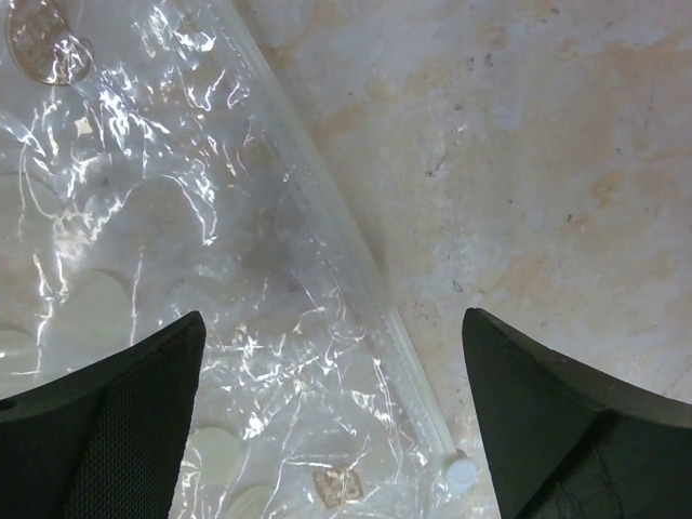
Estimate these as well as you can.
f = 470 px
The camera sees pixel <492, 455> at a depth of 11.8 cm.
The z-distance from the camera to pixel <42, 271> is 16.7 cm.
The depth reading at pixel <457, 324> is 20.3 cm.
